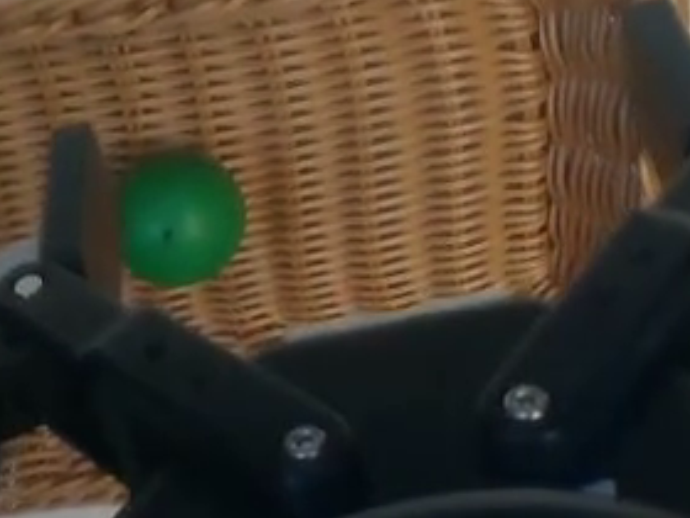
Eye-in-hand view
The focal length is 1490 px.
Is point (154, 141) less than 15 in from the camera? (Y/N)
N
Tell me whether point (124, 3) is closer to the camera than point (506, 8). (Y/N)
Y
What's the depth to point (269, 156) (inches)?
19.7 in
